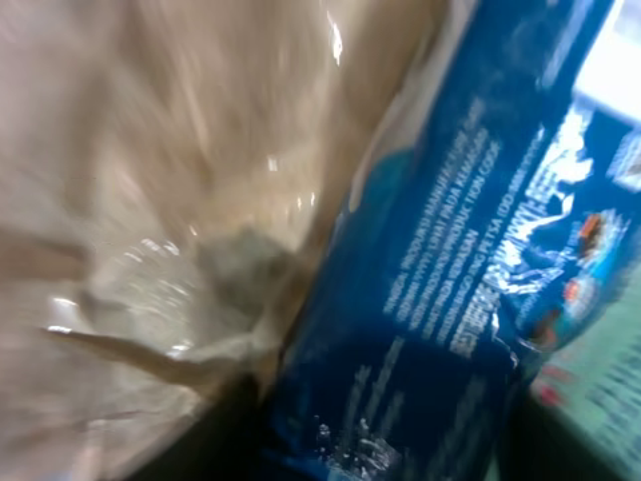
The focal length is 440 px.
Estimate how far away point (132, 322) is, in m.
0.084
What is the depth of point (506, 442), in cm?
6.8
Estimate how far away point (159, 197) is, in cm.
8.1
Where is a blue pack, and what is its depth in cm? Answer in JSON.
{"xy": [485, 239], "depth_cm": 6.1}
